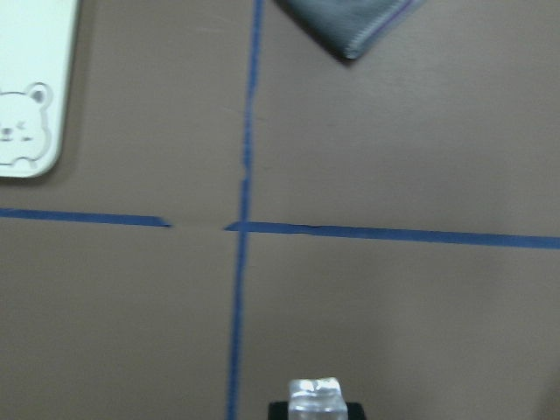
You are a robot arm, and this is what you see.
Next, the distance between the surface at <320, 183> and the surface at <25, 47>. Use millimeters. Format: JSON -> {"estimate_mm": 378}
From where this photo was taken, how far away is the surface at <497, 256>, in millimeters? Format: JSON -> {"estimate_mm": 346}
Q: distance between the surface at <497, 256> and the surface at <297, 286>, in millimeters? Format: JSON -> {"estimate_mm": 175}
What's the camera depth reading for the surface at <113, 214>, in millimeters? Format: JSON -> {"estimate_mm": 417}
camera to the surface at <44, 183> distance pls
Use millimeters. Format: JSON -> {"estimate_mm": 437}
